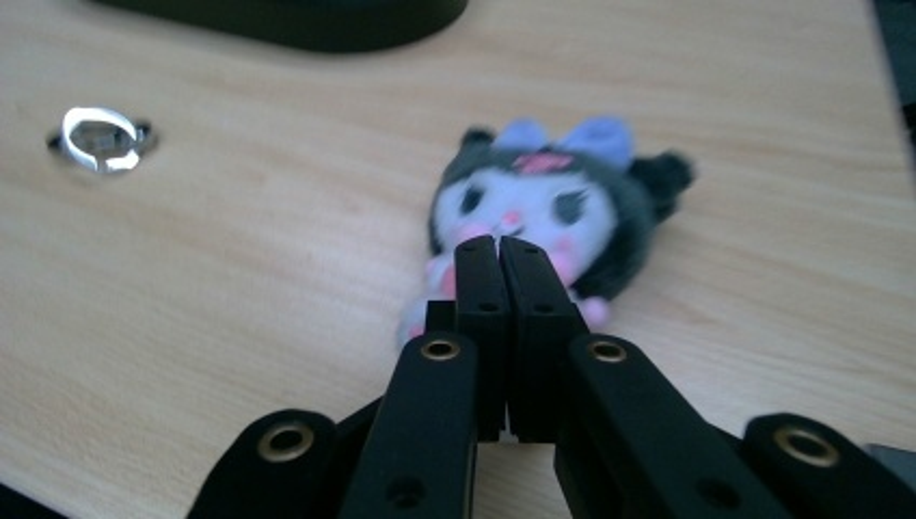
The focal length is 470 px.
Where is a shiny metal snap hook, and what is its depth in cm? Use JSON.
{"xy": [102, 141], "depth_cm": 22.1}
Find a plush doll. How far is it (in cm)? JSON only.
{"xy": [564, 193], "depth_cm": 14.5}
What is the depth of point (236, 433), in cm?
14.7
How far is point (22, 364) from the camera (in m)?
0.161
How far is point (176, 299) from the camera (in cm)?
17.6
